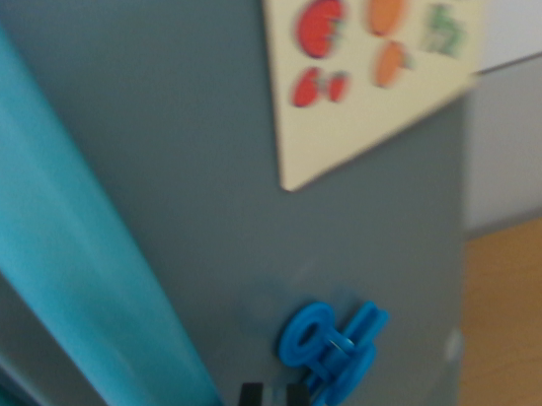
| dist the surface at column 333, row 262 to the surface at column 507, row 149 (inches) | 17.1 |
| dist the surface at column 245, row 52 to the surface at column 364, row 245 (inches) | 3.6 |
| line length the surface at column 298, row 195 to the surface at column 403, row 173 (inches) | 2.0 |
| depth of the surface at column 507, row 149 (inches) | 22.2 |
